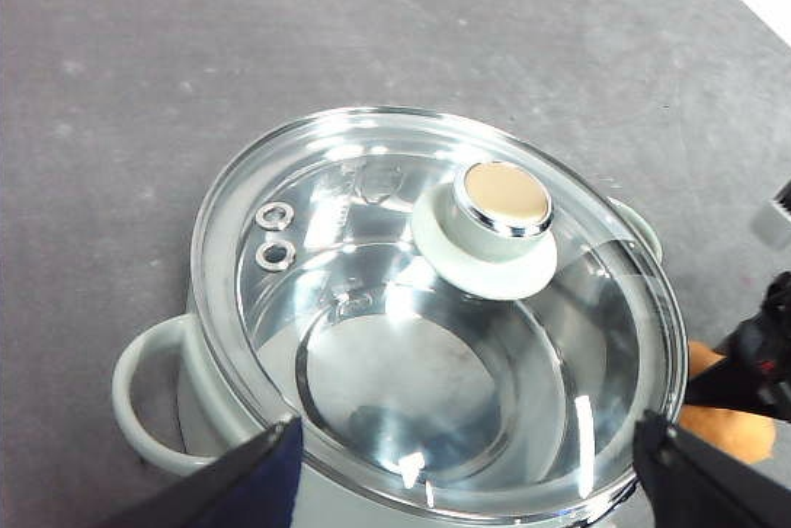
Which answer, right or left, is the mistaken side of the gripper where the oval orange-brown potato sits in the camera view?
Answer:
left
Exchanging the lid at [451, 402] with the oval orange-brown potato, does the lid travel toward the image's left or right side?
Answer:
right
